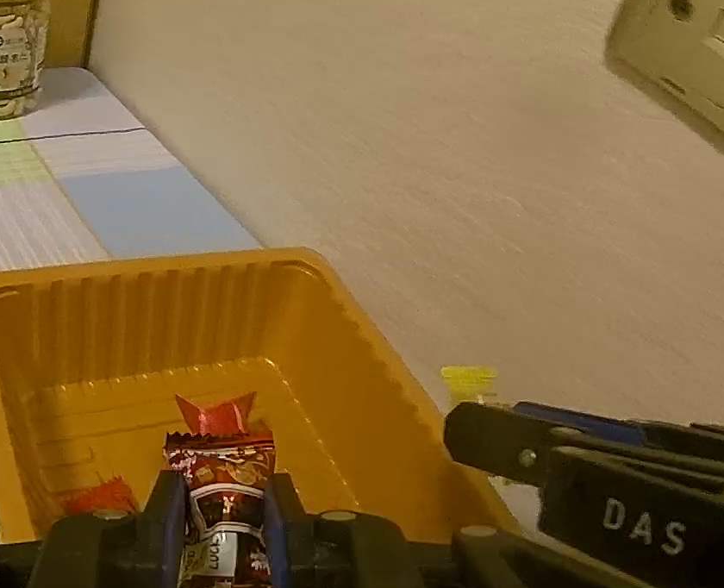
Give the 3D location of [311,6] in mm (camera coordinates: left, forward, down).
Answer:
(28, 422, -202)

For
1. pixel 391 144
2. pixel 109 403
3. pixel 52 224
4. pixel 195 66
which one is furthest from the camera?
pixel 195 66

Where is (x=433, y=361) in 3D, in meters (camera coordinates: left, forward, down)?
(-0.046, 0.414, 0.043)

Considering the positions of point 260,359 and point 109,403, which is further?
point 260,359

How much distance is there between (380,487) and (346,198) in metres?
0.197

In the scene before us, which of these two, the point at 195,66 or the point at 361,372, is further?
the point at 195,66

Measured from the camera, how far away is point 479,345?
1.270 feet

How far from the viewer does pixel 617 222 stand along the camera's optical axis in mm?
312

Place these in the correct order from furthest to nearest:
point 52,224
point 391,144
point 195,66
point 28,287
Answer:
point 195,66 → point 52,224 → point 391,144 → point 28,287

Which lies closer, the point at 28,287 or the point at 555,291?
the point at 28,287

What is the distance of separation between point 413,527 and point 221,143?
35.1cm

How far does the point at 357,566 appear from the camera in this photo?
8.7 cm

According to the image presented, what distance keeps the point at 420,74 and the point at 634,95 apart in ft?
0.447

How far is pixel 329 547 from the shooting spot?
102 millimetres

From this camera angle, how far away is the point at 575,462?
0.134m

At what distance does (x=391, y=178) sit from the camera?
0.409 metres

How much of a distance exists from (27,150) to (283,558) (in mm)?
507

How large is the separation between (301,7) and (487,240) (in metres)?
0.213

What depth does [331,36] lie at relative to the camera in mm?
415

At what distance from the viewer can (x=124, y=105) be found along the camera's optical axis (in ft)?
1.996

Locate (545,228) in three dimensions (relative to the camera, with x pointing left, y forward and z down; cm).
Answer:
(-10.1, 34.2, -3.6)

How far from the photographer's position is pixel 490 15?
33.2 cm

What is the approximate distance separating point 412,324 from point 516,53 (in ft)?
0.601
